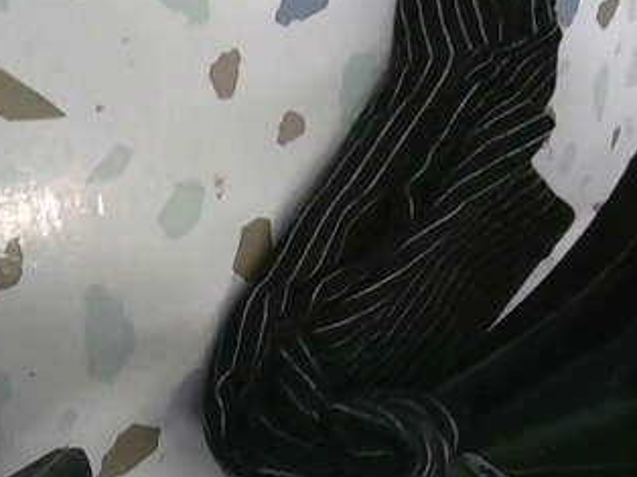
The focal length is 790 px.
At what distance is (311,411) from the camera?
18.9 cm

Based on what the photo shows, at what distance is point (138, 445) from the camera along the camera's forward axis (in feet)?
0.585

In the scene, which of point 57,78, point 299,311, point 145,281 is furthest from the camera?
point 299,311

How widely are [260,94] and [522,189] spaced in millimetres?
92

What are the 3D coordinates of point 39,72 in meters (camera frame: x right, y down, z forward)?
(-0.051, -0.030, 0.148)

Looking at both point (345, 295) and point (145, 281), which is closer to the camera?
point (145, 281)

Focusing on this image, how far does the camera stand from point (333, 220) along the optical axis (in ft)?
0.675

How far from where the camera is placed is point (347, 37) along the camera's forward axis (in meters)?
0.208

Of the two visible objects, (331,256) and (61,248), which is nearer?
(61,248)

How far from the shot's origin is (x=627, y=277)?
0.643 feet

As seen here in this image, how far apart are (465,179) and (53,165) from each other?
0.382ft

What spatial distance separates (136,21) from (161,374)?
7.6 cm

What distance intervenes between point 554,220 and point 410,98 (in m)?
0.070

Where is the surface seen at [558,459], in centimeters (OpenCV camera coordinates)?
(6.0, 5.5, 19.1)

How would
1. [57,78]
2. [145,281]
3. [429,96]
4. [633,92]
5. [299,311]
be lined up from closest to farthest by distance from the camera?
[57,78] < [145,281] < [299,311] < [429,96] < [633,92]

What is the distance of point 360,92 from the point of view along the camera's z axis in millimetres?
215

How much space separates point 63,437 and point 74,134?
0.205 feet

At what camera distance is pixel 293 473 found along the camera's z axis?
0.613ft

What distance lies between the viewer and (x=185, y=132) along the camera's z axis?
0.175 meters

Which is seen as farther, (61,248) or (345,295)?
(345,295)

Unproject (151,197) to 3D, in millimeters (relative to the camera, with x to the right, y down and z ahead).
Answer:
(-36, -8, 171)

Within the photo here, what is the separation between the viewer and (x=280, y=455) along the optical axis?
0.614 ft

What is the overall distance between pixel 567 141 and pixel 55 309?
21.8cm
